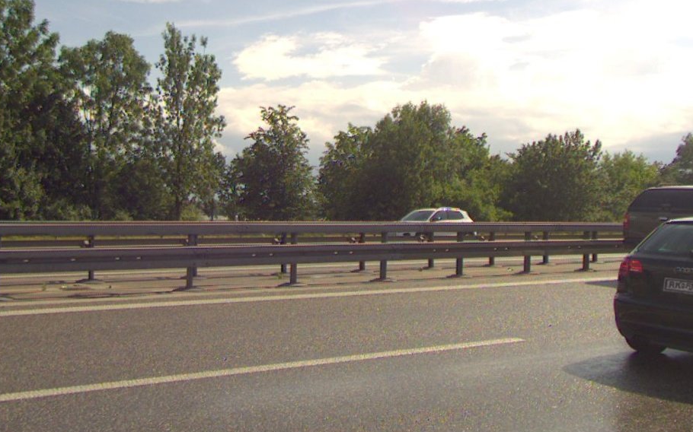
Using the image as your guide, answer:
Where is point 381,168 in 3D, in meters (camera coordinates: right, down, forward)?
(2.09, -2.88, 47.59)

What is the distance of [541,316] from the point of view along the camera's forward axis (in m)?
9.72

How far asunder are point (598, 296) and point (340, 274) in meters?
7.08

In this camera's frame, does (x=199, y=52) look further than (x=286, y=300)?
Yes

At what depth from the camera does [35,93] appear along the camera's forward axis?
1489 inches

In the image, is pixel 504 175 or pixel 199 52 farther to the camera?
pixel 504 175

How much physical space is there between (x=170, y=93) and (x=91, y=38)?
5.27 meters

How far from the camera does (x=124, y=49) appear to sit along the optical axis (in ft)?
125

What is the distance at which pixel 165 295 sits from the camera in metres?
10.1

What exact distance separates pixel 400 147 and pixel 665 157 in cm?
4041

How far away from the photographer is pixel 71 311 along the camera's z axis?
850 cm

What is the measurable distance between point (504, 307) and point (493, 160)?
52.8 meters

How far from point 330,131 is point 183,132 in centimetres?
2225

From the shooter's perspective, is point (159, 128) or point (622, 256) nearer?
point (622, 256)

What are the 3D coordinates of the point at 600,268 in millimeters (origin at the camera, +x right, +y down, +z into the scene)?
(2303, 455, 7328)

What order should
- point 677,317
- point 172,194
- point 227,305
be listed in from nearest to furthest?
point 677,317, point 227,305, point 172,194

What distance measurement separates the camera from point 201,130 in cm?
3957

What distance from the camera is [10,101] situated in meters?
36.3

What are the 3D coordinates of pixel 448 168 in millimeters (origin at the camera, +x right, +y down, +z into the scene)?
(7289, -3362, 56314)

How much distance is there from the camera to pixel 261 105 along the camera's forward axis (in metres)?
55.2

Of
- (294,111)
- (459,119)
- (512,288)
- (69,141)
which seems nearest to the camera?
(512,288)

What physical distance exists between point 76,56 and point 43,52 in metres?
2.10

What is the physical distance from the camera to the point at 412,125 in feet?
160
